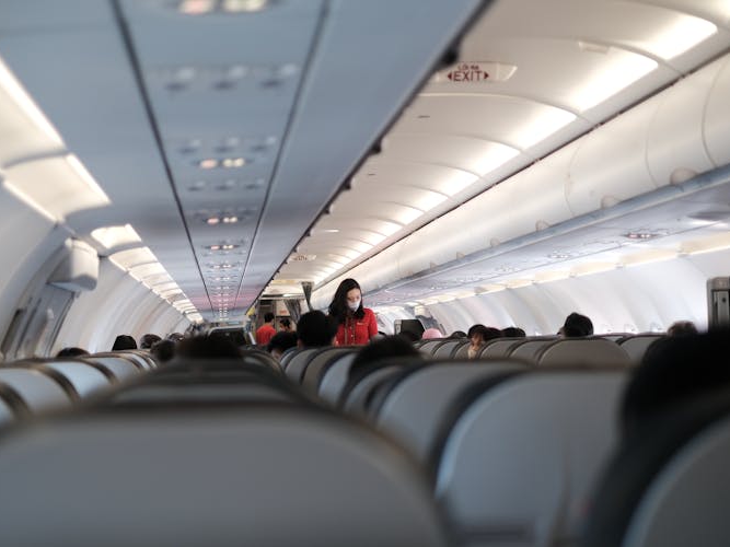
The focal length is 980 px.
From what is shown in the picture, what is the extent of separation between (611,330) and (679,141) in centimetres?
1489

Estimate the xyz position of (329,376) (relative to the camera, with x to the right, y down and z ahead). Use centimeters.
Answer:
(-22, 65, 610)

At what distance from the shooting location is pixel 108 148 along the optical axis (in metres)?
8.69

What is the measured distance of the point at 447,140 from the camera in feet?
51.7

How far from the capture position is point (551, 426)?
301 cm

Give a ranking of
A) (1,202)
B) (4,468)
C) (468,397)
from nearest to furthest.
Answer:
1. (4,468)
2. (468,397)
3. (1,202)

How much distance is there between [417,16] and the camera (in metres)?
5.58

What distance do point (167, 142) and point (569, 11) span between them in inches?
172

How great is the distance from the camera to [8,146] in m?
9.32

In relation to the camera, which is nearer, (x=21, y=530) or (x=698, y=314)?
(x=21, y=530)

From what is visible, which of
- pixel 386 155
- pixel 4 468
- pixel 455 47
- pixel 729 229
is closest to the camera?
pixel 4 468

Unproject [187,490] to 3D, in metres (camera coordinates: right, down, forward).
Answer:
(-0.24, 0.30, 1.32)

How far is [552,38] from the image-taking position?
428 inches

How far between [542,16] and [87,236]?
8712 mm

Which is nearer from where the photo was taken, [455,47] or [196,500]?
[196,500]

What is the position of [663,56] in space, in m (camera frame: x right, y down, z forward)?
(3.24, -2.36, 10.64)

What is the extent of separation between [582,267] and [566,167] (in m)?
10.1

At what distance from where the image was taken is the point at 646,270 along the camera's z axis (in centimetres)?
1967

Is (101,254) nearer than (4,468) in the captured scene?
No

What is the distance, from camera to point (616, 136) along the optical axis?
35.4 feet

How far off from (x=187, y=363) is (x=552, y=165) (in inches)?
376

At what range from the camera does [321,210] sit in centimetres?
1371

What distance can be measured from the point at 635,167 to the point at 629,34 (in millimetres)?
1557
